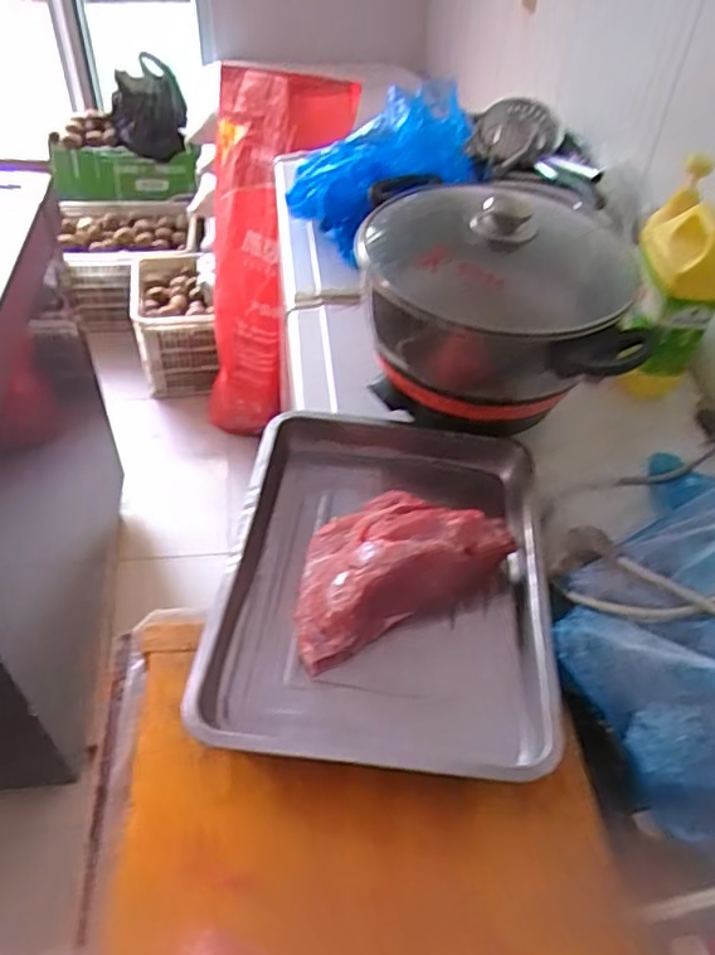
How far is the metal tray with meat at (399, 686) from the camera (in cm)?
65.7
